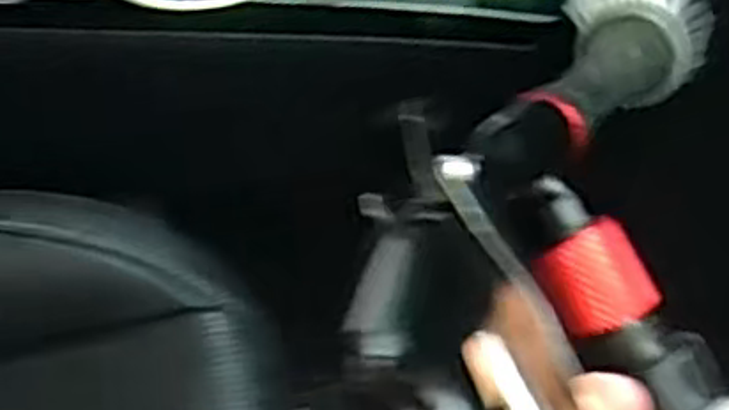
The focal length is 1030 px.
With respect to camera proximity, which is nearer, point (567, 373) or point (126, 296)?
point (567, 373)

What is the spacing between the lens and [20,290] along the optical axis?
1.453ft

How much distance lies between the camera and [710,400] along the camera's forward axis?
0.30m

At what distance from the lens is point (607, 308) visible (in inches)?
11.98

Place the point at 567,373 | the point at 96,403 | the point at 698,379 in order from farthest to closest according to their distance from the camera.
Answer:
the point at 96,403
the point at 698,379
the point at 567,373

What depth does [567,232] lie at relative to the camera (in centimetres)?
30.2

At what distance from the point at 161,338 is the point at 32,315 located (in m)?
0.06

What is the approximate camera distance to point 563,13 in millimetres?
457

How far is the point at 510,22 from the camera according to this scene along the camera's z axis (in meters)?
0.46

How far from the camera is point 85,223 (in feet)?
1.53

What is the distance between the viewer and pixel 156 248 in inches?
18.57

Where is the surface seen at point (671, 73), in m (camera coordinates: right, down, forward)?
(0.116, -0.051, 0.419)

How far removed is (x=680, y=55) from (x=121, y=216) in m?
0.25

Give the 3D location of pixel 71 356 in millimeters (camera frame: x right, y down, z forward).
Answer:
(-129, 67, 445)

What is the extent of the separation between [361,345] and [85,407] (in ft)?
0.88

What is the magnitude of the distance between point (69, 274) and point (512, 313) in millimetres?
252

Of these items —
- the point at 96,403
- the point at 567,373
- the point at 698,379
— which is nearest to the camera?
the point at 567,373

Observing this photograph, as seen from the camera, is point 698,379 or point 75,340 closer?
point 698,379

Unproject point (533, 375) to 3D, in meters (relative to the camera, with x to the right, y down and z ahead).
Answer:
(0.039, 0.040, 0.255)

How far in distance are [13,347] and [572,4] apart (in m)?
0.28

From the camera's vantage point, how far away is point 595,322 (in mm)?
304

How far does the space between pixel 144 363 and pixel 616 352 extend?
0.715ft

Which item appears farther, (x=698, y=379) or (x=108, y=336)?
(x=108, y=336)
